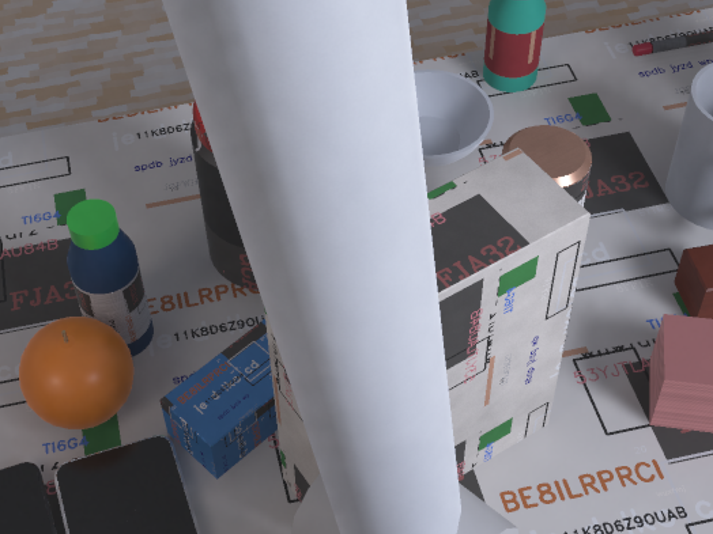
**Would you say the bottle near (515, 29) or point (695, 372) is farther from the camera?
A. the bottle near (515, 29)
B. point (695, 372)**
A

**Point (698, 219) — depth?
A. 2033 mm
B. 3103 mm
C. 873 mm
D. 1332 mm**
C

**How much is the distance from the bottle near (515, 29) to point (695, 372)?
A. 314 mm
B. 156 mm**
A

**point (478, 112) vs point (510, 288), which is further away
A. point (510, 288)
B. point (478, 112)**
B

**Please report the distance between the lens and point (184, 423).
A. 236 mm
B. 1286 mm
C. 415 mm
D. 731 mm**
D

